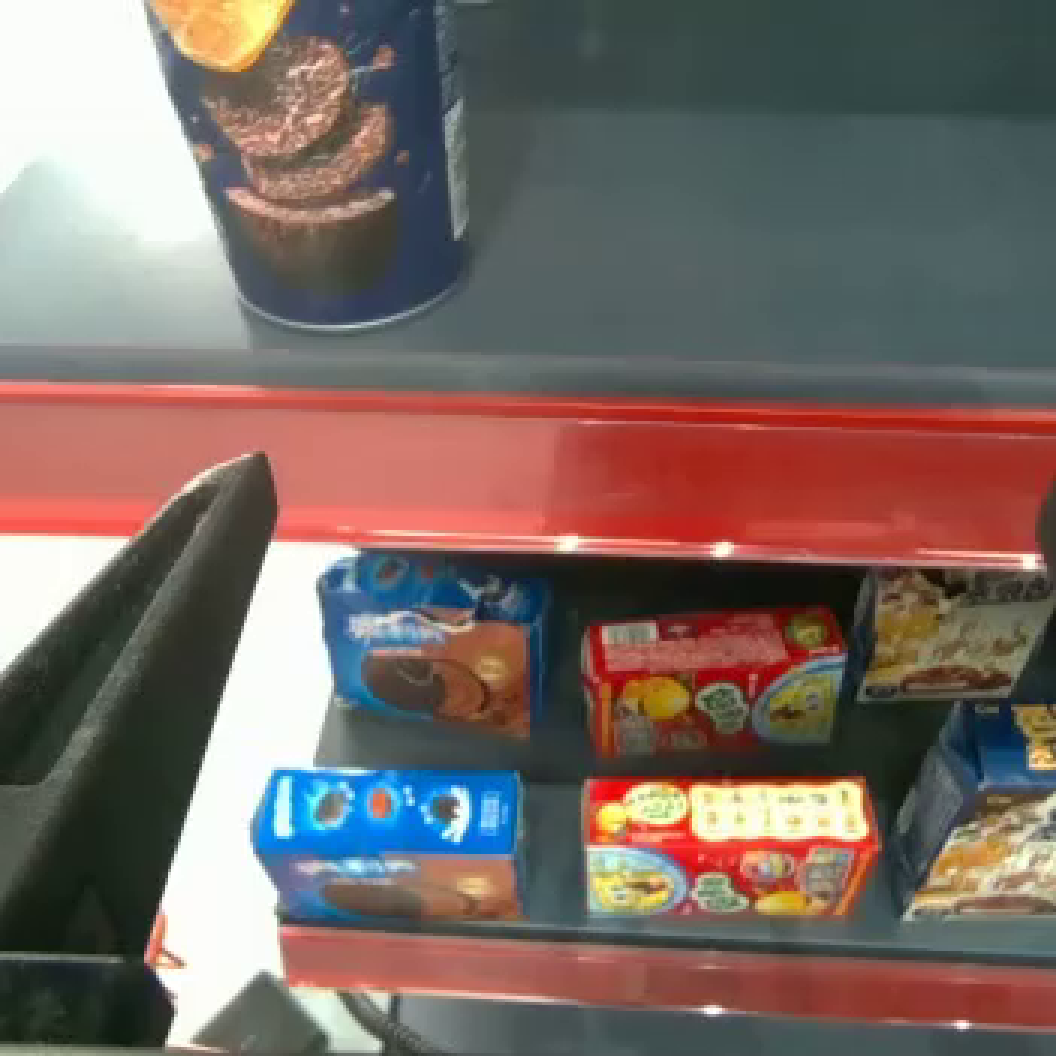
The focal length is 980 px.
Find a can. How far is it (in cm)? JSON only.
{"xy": [314, 79], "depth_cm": 20.5}
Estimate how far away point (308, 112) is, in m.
0.210
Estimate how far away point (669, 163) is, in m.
0.303
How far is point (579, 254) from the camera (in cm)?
27.1
